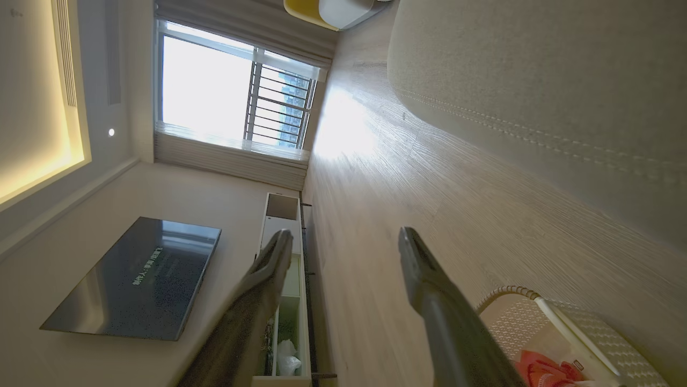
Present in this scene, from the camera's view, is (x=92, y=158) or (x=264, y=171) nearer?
(x=92, y=158)

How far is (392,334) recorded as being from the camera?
916mm

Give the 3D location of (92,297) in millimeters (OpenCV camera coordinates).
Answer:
(-1512, 630, 1568)

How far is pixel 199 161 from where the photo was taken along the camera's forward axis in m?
3.44

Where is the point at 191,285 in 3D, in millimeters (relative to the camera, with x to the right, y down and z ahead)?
(-1030, 635, 1825)

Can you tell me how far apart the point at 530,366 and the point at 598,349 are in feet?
0.63

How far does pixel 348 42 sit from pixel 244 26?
1393mm

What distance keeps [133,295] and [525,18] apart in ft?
7.17

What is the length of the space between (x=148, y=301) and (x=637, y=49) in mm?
2158

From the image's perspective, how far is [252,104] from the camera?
137.39 inches

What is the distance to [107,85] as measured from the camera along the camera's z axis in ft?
9.03

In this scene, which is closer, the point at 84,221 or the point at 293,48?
the point at 84,221

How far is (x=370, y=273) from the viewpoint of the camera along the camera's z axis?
117.9 centimetres

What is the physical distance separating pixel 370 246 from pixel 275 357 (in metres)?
0.73

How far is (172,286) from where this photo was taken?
177.7cm

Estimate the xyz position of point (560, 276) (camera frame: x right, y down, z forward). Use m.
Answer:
(0.375, 0.142, 0.448)

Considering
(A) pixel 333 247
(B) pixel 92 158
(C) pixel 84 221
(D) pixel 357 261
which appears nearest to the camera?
(D) pixel 357 261

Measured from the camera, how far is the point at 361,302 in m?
1.21

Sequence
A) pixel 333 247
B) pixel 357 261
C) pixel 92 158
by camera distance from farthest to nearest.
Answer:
pixel 92 158 > pixel 333 247 > pixel 357 261

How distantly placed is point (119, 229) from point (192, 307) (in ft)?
3.76

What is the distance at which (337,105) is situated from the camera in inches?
97.42

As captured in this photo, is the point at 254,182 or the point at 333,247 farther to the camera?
the point at 254,182

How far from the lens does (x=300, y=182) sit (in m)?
3.73
